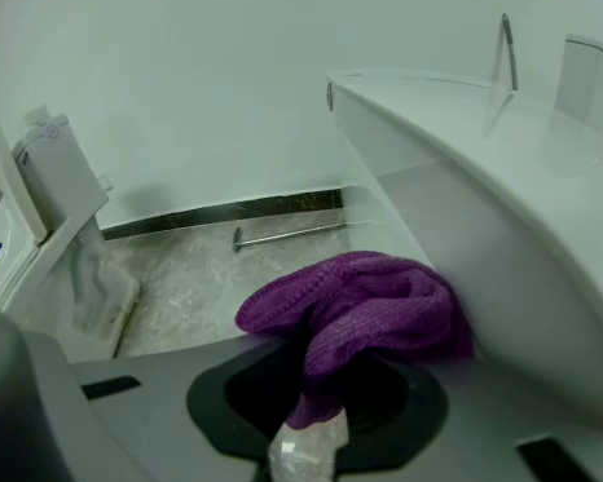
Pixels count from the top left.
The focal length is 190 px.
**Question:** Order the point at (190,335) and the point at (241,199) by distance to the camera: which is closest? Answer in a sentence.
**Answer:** That would be the point at (190,335).

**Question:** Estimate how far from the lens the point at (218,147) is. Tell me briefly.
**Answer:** About 682 millimeters.

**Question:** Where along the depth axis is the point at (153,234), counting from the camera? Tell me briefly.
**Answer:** About 987 millimeters from the camera.

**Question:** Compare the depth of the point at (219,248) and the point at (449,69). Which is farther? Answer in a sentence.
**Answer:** The point at (219,248) is further away.

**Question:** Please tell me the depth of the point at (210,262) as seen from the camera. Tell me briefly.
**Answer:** 753 millimeters, roughly.

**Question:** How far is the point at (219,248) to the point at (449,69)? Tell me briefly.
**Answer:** Somewhere around 1105 millimeters.

